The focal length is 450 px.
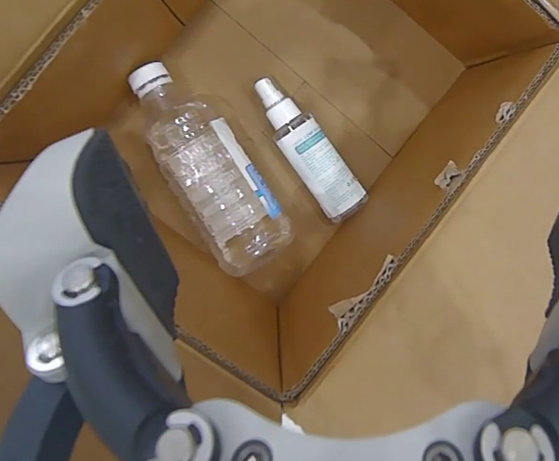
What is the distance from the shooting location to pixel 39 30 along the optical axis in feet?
0.789

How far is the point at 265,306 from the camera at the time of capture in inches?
16.18

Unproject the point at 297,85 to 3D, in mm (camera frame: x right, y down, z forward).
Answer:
(15, -132, 402)

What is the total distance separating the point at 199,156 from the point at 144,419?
0.983 ft

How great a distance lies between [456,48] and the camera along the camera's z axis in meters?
0.380

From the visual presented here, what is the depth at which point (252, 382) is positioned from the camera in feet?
0.947

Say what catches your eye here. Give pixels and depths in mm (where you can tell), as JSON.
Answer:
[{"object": "water bottle", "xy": [208, 171]}, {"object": "spray bottle", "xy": [310, 156], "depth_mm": 382}]

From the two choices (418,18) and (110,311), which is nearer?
(110,311)

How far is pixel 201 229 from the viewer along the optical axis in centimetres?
38.4

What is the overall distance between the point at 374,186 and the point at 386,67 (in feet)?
0.372

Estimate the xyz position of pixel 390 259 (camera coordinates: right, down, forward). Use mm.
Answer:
(68, 18, 278)

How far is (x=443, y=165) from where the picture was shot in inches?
11.87

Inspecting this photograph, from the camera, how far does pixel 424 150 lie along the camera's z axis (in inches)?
13.89

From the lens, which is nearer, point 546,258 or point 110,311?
point 110,311

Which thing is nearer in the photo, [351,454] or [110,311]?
[351,454]

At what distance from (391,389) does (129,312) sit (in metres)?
0.210

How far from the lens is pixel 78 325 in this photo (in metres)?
0.084

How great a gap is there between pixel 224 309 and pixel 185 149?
0.408 feet
